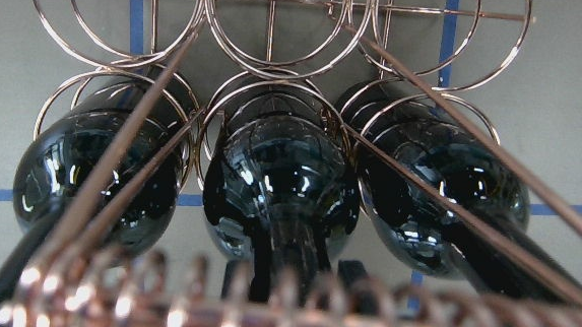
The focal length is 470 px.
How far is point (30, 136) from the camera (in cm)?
36.1
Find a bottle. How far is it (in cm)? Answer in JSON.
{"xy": [305, 177], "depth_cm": 18.7}
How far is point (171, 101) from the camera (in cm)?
26.0
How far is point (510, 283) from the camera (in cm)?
15.5
